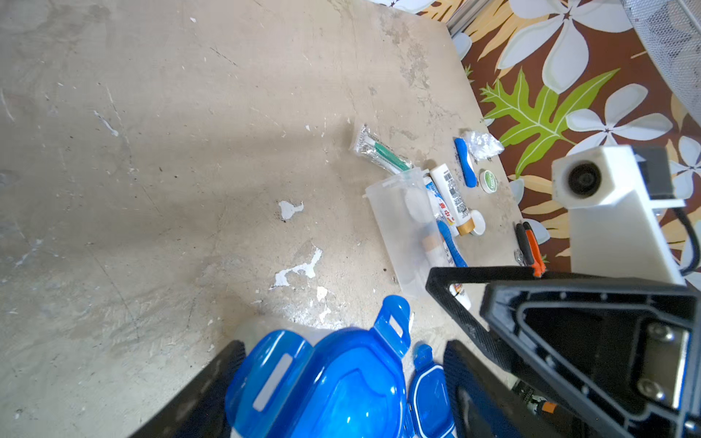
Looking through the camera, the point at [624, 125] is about 0.469 m away.
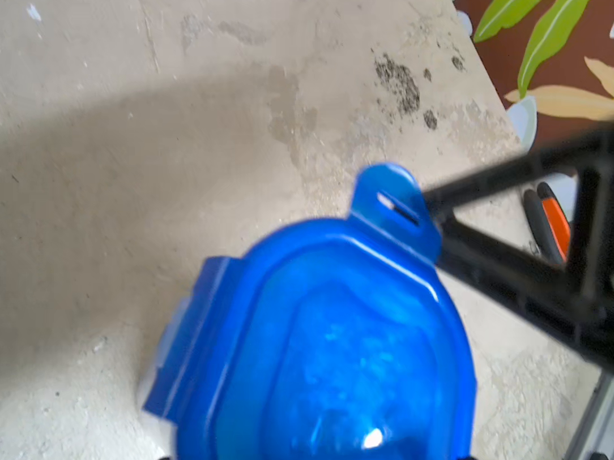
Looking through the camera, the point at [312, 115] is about 0.304 m away.
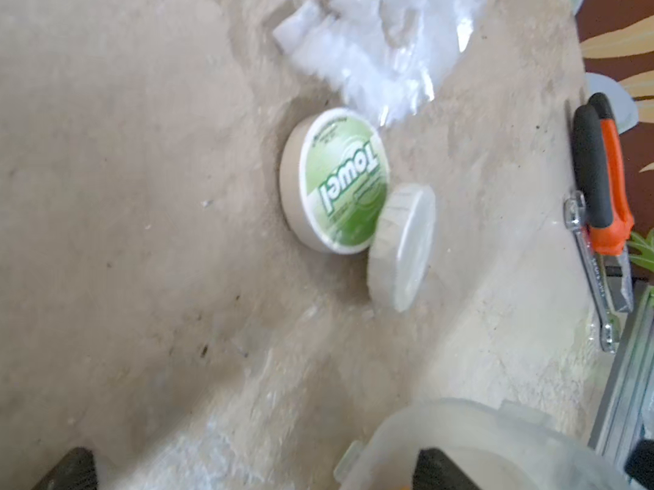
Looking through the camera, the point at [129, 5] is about 0.098 m away.
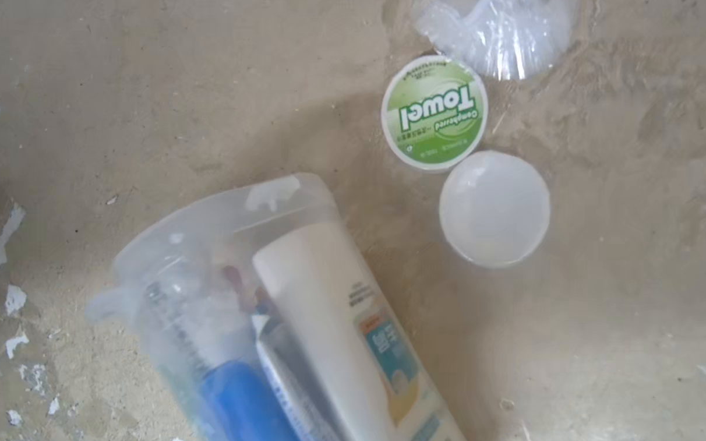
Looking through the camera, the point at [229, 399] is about 0.118 m away.
